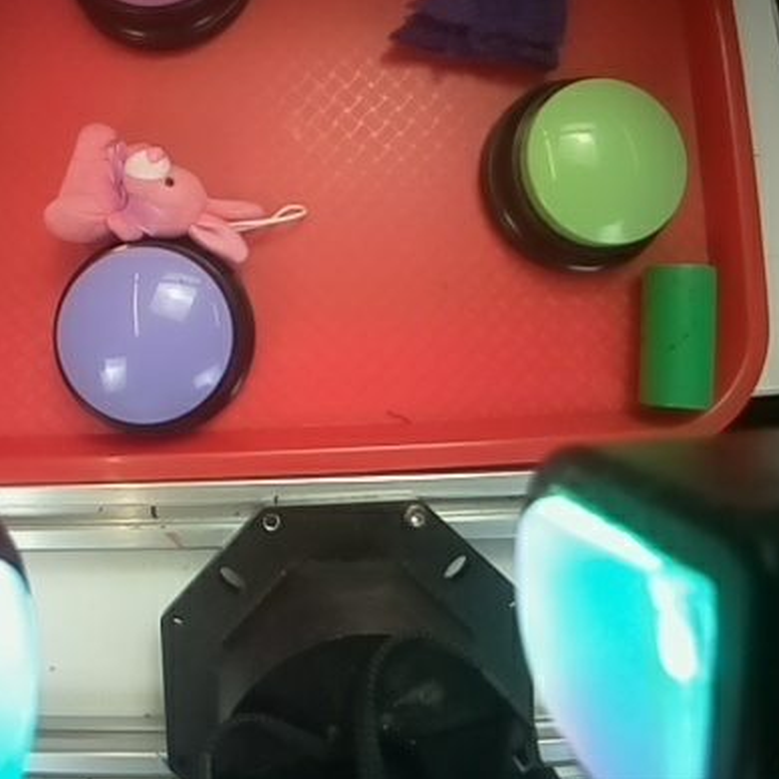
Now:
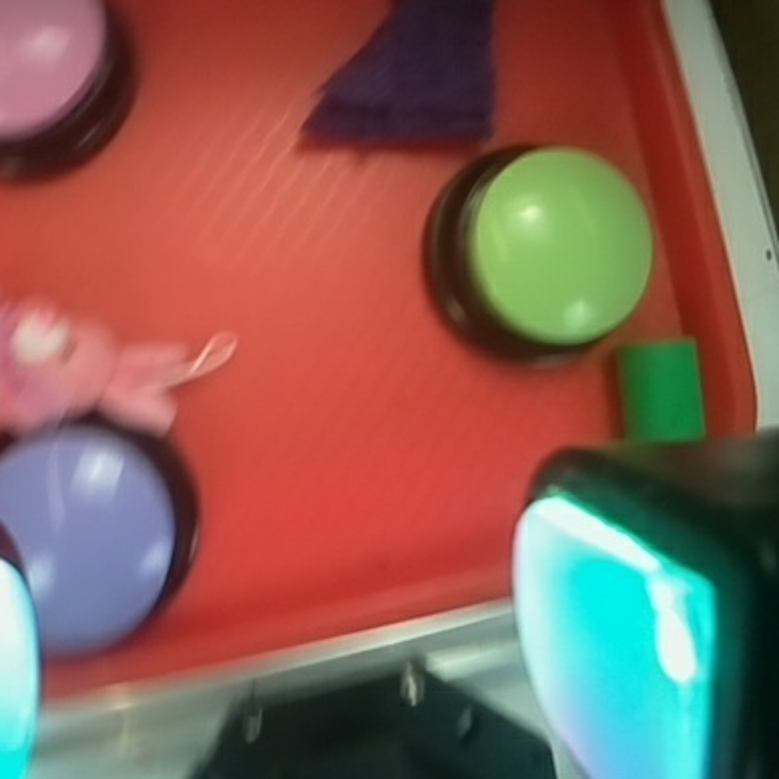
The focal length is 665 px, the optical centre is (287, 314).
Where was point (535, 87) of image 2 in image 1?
[602, 35]
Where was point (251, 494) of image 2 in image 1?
[299, 343]
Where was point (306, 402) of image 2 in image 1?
[358, 272]
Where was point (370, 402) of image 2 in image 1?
[414, 282]
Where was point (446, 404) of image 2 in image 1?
[482, 295]
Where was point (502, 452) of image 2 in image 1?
[526, 346]
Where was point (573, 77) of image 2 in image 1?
[638, 32]
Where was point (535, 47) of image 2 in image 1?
[607, 1]
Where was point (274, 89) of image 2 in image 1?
[371, 4]
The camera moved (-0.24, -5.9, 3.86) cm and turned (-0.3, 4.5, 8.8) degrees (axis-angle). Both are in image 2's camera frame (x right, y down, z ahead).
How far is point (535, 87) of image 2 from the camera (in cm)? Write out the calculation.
Same point in image 1: (602, 35)
Lens distortion: too large to triangulate
Depth ≈ 28.6 cm
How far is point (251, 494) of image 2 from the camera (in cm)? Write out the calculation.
Same point in image 1: (299, 343)
Lens distortion: small
With the camera's turn undone = (299, 343) rotated by (0.3, -4.5, -8.8) degrees = (251, 341)
Shift in y = 341 - 494 = -153 px
Pixels from centre = 341 - 314 = 27 px
Depth = (focal length × move down - pixels from centre × move ahead) / shift = (665 × (-5.9) - 27 × 3.86) / (-153) = (-3923.5 - 104.22) / (-153) = -4027.72 / (-153) = 26.3 cm
